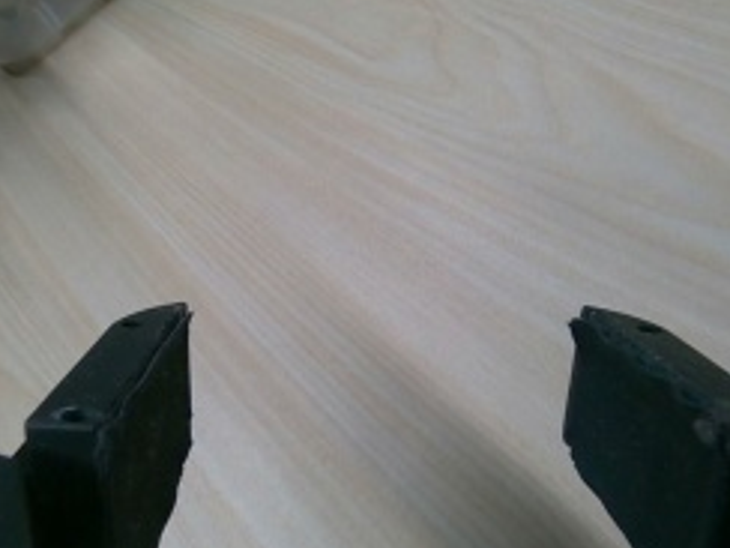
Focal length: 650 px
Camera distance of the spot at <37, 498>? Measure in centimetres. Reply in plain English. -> From the look of it, the spot at <37, 498> is 6.4 cm from the camera.
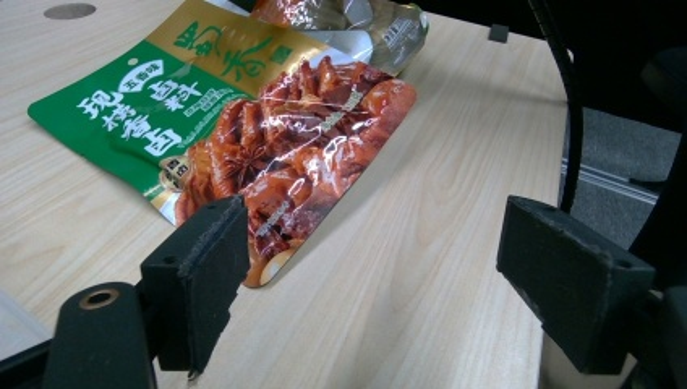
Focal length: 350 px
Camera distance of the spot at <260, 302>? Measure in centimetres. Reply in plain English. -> From the look of it, the spot at <260, 302> is 17.2 cm from the camera.
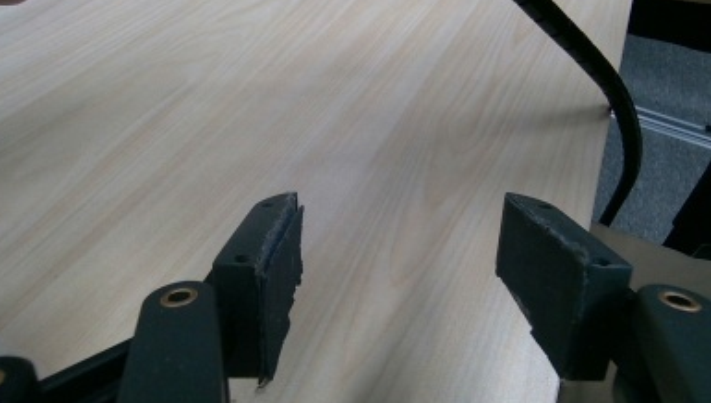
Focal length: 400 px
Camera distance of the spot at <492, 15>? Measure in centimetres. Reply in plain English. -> From the look of it, the spot at <492, 15> is 28.7 cm from the camera.
